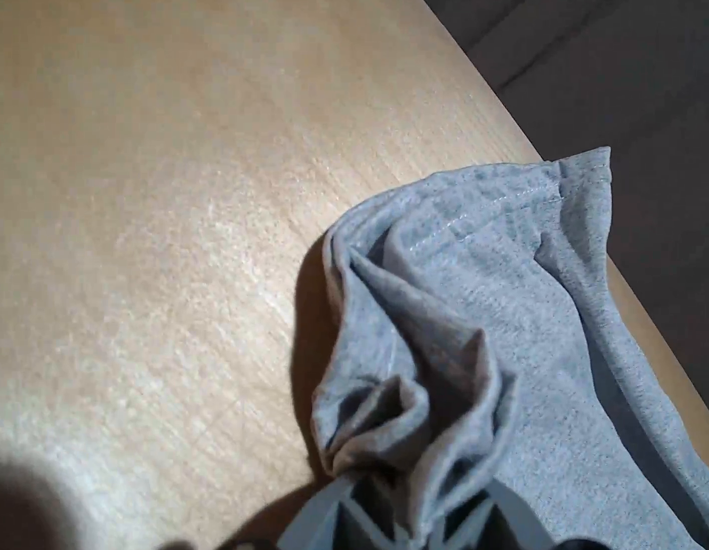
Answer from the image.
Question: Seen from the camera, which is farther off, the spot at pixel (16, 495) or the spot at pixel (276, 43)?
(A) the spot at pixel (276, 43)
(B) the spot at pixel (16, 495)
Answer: A

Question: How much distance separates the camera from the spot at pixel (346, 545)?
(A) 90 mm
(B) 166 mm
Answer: A

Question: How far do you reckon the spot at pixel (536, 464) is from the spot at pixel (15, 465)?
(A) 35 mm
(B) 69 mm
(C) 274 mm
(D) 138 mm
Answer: D

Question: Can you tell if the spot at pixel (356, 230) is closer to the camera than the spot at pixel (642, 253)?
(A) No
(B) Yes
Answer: B

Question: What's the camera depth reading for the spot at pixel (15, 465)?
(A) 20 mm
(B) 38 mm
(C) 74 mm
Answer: C

